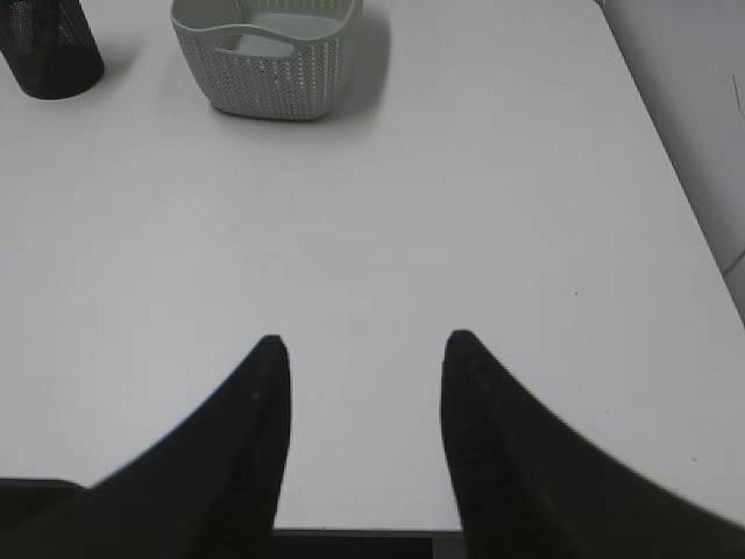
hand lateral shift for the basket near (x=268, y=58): left by 3 in
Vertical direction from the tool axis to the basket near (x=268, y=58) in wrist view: up
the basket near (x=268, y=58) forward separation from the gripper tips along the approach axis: 15 in
